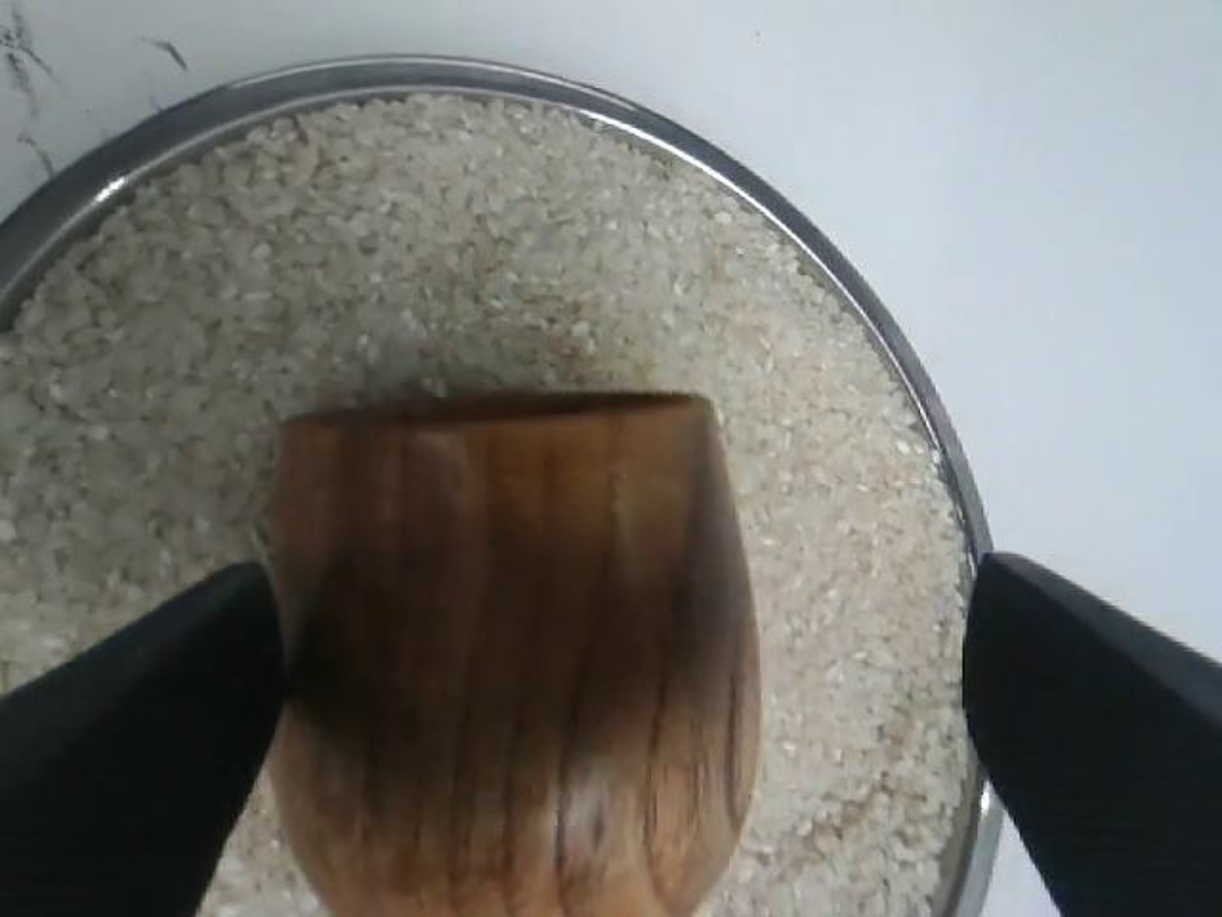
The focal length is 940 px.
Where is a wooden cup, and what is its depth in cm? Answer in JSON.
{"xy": [520, 730], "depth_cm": 10.8}
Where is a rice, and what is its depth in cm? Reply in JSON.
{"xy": [434, 243], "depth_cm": 19.7}
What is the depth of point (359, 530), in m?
0.118
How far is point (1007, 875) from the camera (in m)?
0.251
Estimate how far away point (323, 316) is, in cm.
18.0
